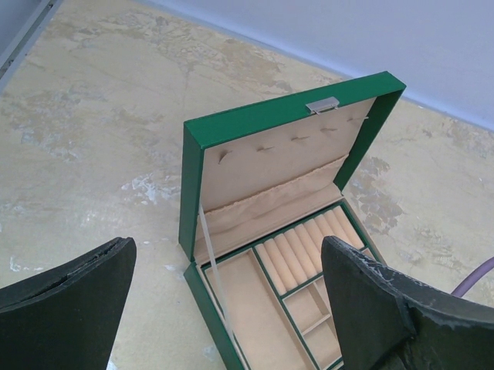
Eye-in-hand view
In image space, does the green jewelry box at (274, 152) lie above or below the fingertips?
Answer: Above
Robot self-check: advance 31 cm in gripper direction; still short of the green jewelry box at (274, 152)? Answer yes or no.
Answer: No
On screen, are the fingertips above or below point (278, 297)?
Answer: Above
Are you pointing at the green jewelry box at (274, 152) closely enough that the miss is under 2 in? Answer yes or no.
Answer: No
